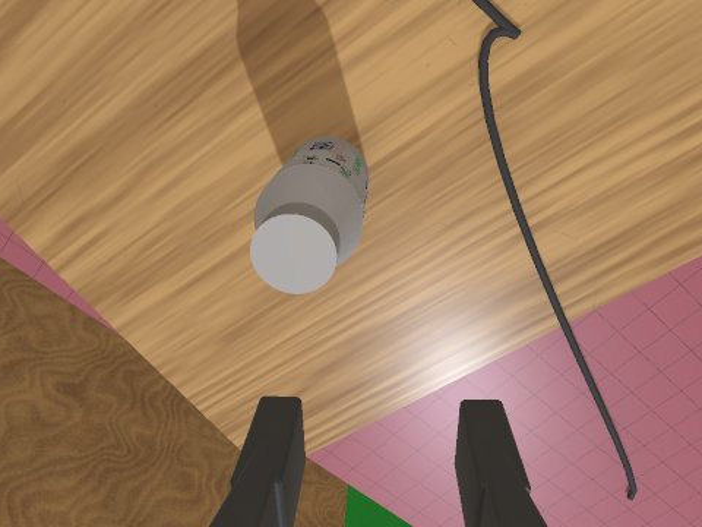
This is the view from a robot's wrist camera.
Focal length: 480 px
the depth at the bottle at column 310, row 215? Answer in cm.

It's 16.3 cm away.

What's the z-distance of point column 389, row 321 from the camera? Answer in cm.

29.8 cm or so.

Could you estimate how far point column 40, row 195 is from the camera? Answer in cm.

It's roughly 28.0 cm from the lens.

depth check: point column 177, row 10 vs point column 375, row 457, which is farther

Point column 375, row 457 is farther.

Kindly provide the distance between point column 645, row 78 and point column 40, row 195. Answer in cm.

About 32.8 cm.

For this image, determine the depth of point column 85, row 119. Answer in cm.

About 26.0 cm from the camera.

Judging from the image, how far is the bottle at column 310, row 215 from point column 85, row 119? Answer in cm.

Roughly 17.0 cm.

